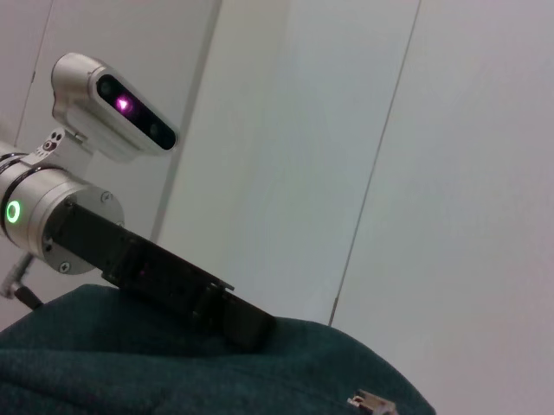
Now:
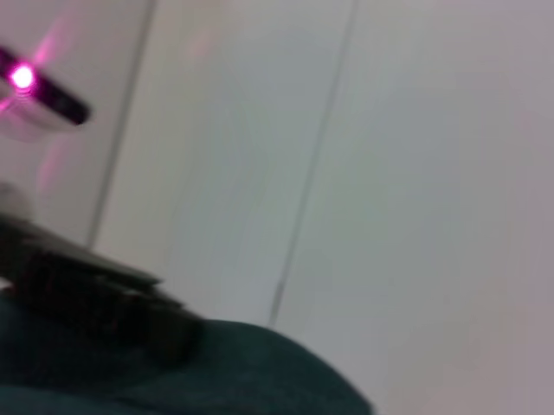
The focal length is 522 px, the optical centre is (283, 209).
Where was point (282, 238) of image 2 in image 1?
[333, 252]
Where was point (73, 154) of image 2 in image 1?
[135, 165]
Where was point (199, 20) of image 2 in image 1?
[259, 41]
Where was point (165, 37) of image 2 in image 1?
[226, 57]
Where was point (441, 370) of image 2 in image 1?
[490, 388]
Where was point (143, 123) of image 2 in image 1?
[201, 137]
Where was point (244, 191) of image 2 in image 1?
[297, 205]
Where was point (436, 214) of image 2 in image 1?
[489, 235]
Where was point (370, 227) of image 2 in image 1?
[422, 245]
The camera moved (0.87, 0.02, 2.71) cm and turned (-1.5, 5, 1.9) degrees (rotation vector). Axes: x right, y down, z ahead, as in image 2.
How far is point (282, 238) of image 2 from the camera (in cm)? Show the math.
Match in image 1: (333, 252)
Lens distortion: small
Without the rotation = (333, 252) rotated by (1.5, -5, -1.9) degrees = (288, 237)
Parallax in x = 288 - 282 = 6 px, too small to triangulate
Depth: about 65.1 cm
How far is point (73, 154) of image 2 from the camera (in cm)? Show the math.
Match in image 1: (135, 165)
Lens distortion: small
Without the rotation = (135, 165) rotated by (1.5, -5, -1.9) degrees = (82, 156)
Parallax in x = 82 - 73 = 9 px, too small to triangulate
Depth: about 115.6 cm
